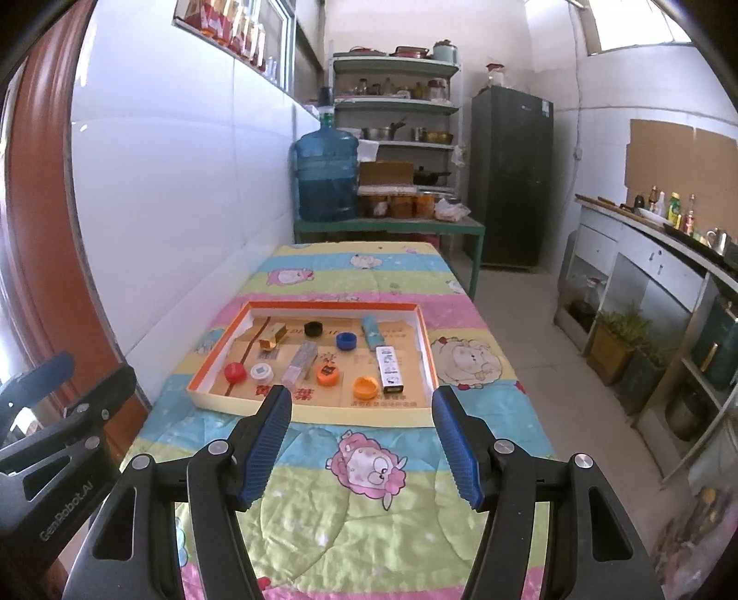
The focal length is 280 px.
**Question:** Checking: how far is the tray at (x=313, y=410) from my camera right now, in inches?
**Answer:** 11.1 in.

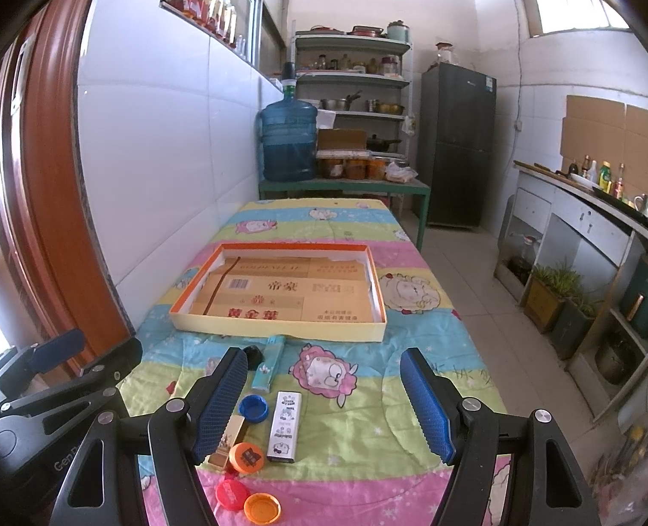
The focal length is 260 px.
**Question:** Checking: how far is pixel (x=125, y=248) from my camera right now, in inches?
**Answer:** 12.6 in.

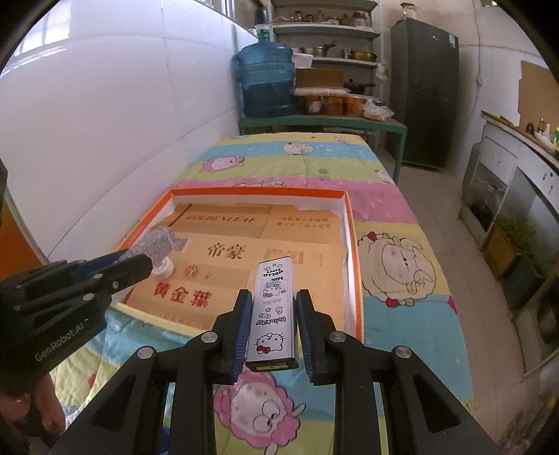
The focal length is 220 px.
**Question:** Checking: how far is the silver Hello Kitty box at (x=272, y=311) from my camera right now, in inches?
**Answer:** 4.4 in.

